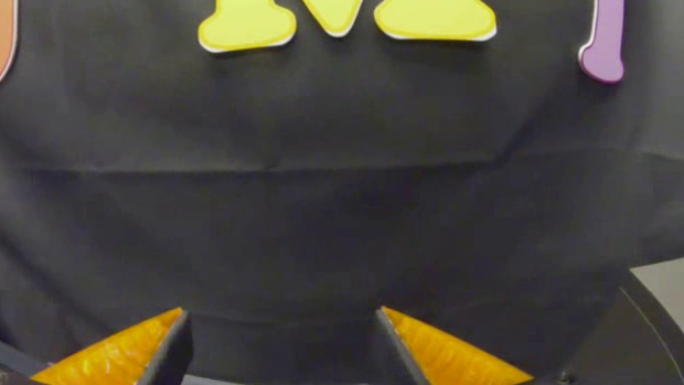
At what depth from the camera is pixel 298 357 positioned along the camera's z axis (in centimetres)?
56.9

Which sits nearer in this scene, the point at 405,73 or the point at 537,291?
the point at 405,73

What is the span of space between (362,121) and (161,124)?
25.5 cm

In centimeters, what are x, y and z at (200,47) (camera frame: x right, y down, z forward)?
(-16.6, -20.0, 36.9)

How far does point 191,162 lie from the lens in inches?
16.94

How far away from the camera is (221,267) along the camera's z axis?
496 millimetres

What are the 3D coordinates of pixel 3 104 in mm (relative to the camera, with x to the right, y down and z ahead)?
(-563, -169, 372)

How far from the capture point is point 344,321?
0.537m

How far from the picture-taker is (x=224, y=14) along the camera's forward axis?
349 millimetres

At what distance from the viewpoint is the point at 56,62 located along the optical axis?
358 mm

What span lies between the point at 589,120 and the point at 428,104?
0.267 meters

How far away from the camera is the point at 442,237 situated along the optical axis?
0.482 m

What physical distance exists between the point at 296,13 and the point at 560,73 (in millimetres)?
359

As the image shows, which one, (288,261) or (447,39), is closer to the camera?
(447,39)

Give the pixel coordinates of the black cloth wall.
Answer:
(281, 198)

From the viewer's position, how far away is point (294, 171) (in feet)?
1.437

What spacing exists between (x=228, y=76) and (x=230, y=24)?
0.073 metres
